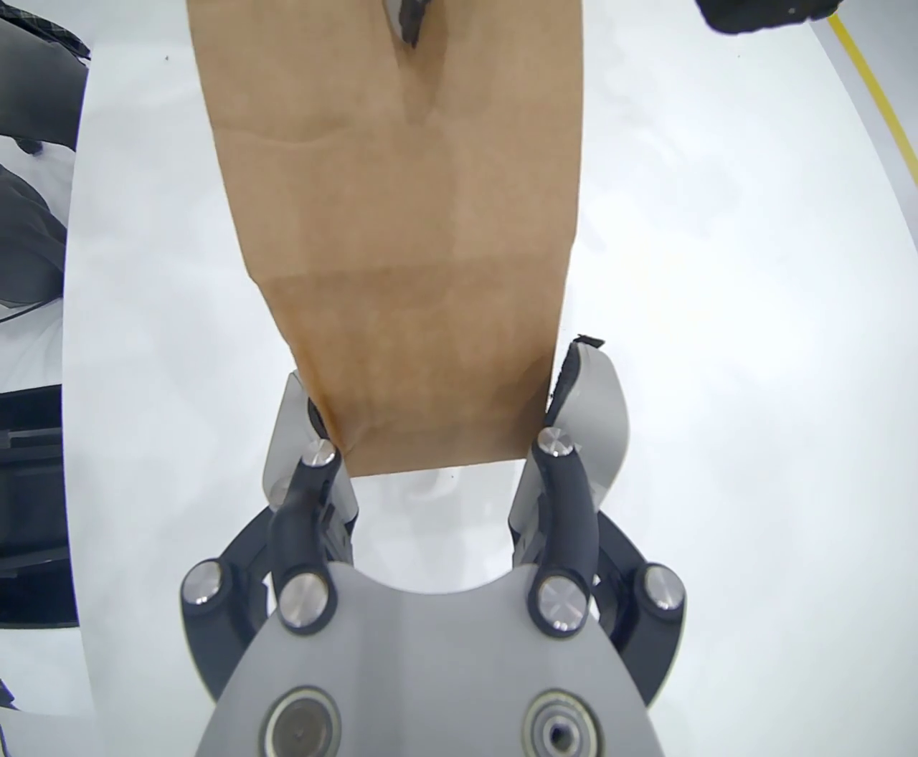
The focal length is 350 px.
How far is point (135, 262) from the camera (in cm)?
21.4
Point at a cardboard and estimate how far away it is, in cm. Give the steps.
Position in the image: (403, 190)
Opposite edges: (239, 237), (573, 237)
Apparent span = 573 − 239 = 334 px
Actual span ≈ 7.1 cm
Depth = focal length × actual span / apparent span = 350 × 7.1 / 334 = 7.4 cm
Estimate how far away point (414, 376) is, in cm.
9.9
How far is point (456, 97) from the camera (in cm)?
6.1
